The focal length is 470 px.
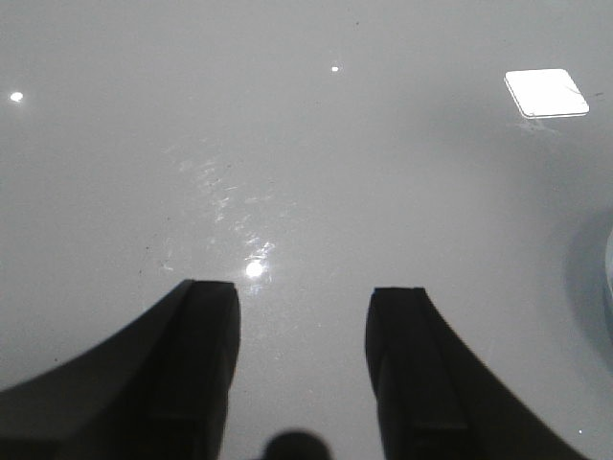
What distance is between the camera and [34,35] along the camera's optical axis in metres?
0.53

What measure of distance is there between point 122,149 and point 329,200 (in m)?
0.19

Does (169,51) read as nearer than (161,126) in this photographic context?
No

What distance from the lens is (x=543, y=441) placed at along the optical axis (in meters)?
0.07

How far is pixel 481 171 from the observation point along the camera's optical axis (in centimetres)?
40.5

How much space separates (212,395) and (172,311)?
0.86 inches

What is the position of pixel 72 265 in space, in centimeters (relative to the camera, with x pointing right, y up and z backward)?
(-17.3, -4.2, -34.8)

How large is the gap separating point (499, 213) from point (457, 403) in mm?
329

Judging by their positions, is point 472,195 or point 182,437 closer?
point 182,437

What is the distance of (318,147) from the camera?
423 millimetres

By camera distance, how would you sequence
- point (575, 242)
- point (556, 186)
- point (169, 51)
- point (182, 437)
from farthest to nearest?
point (169, 51), point (556, 186), point (575, 242), point (182, 437)

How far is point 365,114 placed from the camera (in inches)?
17.68

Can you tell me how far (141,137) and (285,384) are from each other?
10.27 inches

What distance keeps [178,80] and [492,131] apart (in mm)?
311

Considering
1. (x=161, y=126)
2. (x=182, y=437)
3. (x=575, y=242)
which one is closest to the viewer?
(x=182, y=437)

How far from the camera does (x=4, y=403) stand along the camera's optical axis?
2.56 inches

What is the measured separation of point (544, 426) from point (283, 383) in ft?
0.81

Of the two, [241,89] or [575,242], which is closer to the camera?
[575,242]

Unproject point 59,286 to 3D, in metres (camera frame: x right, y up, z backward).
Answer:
(-0.177, -0.055, -0.339)

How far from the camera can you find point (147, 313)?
9.4 centimetres

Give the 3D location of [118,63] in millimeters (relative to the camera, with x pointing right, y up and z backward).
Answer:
(-199, 153, -499)

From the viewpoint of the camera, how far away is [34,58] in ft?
1.66

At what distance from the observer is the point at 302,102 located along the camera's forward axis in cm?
46.1
